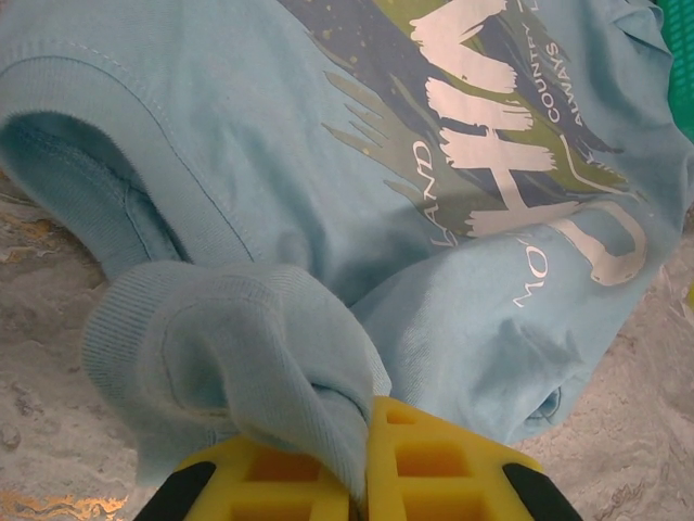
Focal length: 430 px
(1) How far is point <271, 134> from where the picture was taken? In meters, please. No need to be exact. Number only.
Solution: 0.16
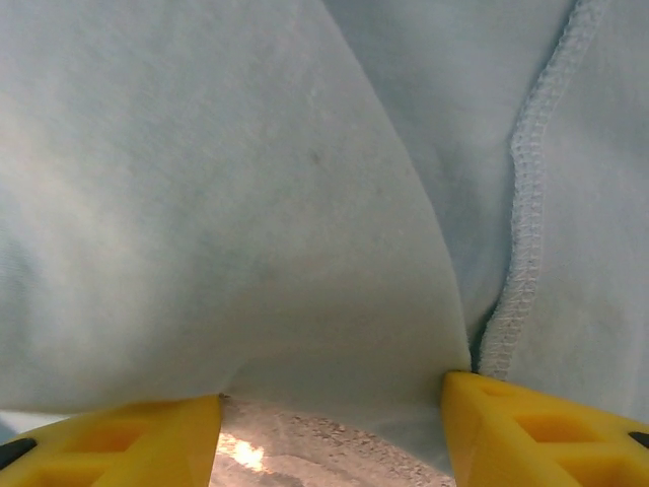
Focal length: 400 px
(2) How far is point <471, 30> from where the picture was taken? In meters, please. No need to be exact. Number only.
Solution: 0.09
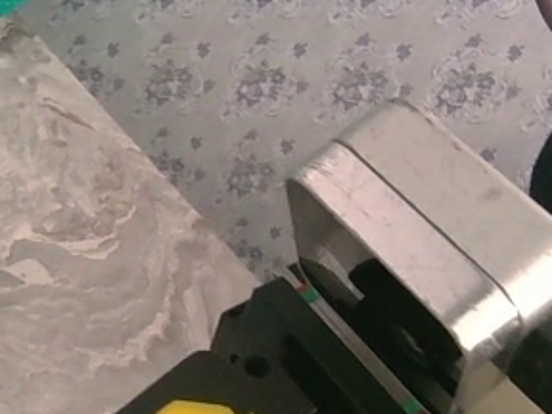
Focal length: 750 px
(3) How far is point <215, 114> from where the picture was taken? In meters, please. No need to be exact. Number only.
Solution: 0.71
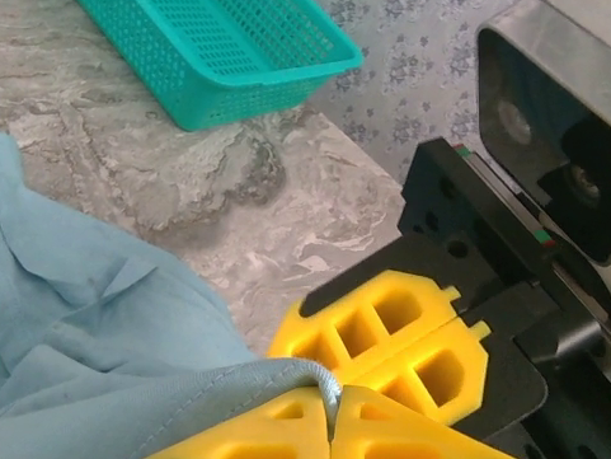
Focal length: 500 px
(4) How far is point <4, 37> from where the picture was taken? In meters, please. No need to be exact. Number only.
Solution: 0.50
